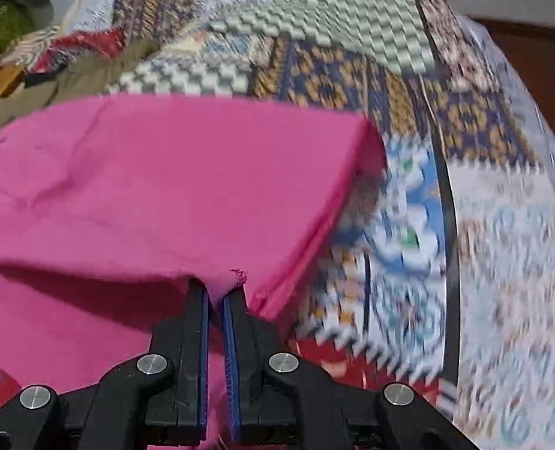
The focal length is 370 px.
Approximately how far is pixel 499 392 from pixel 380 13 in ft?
1.447

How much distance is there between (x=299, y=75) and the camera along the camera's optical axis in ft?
1.119

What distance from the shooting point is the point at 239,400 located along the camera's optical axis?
7.3 cm

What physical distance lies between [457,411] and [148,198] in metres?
0.209

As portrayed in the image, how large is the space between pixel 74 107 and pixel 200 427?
284 millimetres

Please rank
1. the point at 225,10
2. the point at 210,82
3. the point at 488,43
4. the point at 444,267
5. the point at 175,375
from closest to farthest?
the point at 175,375
the point at 444,267
the point at 210,82
the point at 488,43
the point at 225,10

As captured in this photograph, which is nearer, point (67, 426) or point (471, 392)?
point (67, 426)

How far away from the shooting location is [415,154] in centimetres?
29.5

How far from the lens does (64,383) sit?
0.134 meters

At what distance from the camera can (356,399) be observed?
0.249 ft

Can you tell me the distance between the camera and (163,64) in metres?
0.337

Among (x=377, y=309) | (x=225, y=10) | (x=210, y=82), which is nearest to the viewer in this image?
(x=377, y=309)

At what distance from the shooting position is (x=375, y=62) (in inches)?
14.67

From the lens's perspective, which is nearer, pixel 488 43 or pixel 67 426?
pixel 67 426

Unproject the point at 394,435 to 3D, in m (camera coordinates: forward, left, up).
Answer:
(0.062, -0.025, -0.041)

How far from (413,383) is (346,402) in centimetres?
13.7

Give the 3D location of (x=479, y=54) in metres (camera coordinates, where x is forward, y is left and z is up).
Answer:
(0.368, -0.255, 0.195)

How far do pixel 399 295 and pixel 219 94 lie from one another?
23.1 cm

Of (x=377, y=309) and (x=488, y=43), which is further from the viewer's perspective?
(x=488, y=43)

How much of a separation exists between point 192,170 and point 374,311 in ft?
0.429

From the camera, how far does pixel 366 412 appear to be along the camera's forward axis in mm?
73

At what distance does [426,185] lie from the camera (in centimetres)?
27.0

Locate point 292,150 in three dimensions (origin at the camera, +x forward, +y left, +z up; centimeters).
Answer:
(21.5, -0.9, 4.3)
